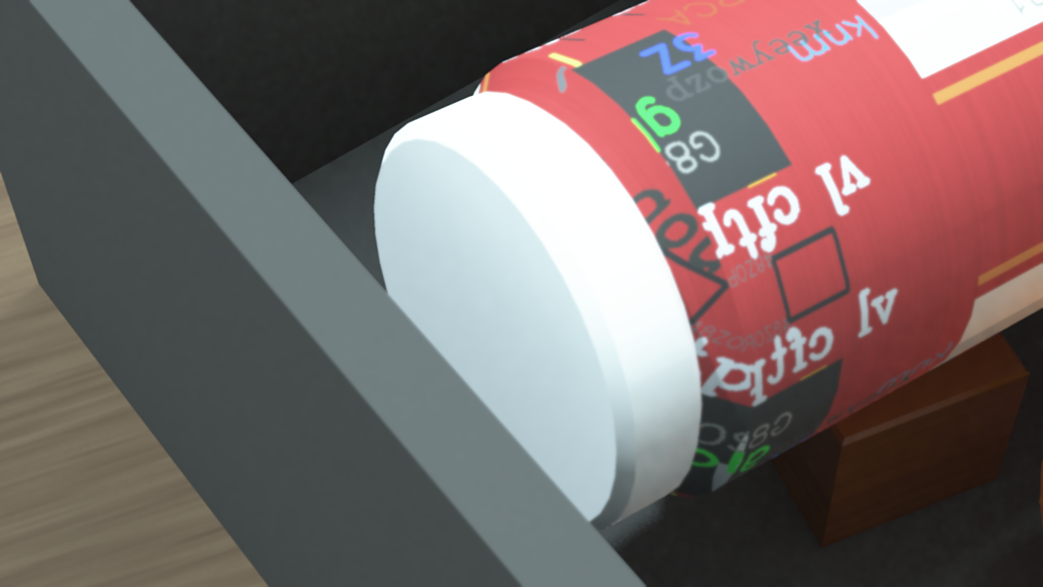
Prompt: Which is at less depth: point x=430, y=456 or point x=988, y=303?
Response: Should be point x=430, y=456.

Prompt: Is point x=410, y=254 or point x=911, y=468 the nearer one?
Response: Point x=410, y=254, it seems.

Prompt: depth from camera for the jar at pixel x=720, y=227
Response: It's roughly 11.2 inches from the lens.

